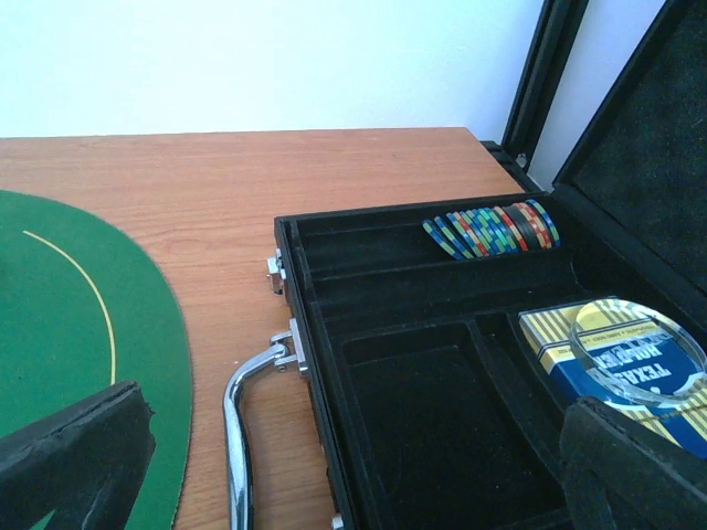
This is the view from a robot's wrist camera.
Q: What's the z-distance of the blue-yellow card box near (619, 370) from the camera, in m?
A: roughly 0.203 m
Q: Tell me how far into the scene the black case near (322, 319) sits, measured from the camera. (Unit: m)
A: roughly 0.205 m
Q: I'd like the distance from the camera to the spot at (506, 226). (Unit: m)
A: roughly 0.278 m
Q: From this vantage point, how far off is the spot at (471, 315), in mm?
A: roughly 233 mm
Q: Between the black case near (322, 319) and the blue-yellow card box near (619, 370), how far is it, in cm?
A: roughly 14.3 cm
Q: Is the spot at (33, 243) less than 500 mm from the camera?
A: yes
